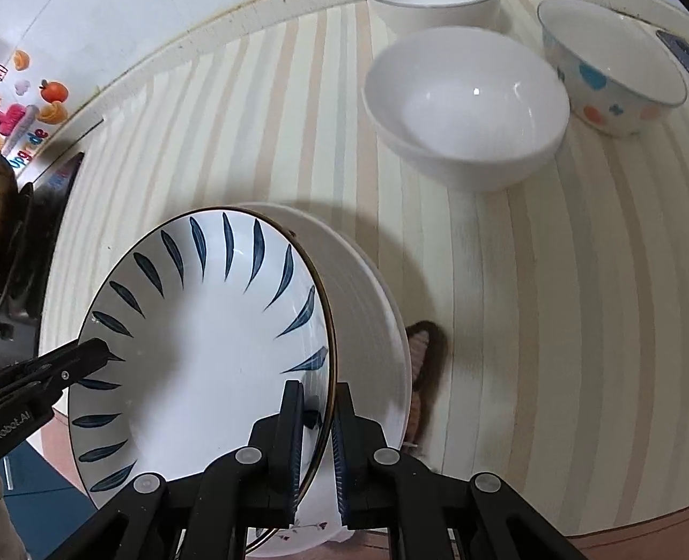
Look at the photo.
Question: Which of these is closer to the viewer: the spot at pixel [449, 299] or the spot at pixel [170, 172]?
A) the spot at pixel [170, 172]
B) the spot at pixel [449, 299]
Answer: B) the spot at pixel [449, 299]

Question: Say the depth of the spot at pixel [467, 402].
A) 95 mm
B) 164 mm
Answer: B) 164 mm

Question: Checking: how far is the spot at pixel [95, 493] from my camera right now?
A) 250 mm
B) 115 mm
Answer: B) 115 mm

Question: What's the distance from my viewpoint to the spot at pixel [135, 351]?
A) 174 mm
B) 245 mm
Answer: A) 174 mm

